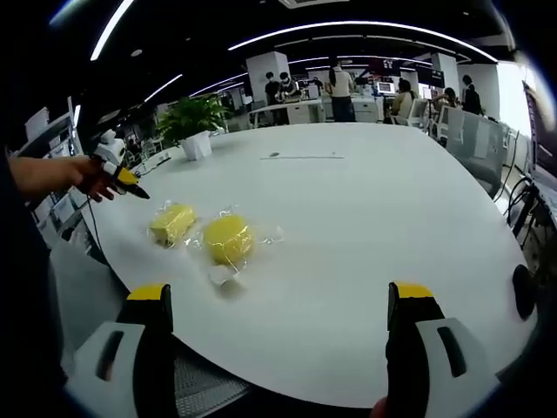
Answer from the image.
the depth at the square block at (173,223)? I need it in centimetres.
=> 33.0 centimetres.
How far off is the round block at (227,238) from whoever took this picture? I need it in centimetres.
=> 25.9 centimetres.
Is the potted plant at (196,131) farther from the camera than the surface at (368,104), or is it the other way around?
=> The surface at (368,104).
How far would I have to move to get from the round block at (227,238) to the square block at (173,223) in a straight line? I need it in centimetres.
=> 15.9 centimetres.
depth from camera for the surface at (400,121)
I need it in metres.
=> 1.974 metres.
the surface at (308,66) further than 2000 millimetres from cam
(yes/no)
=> Yes.
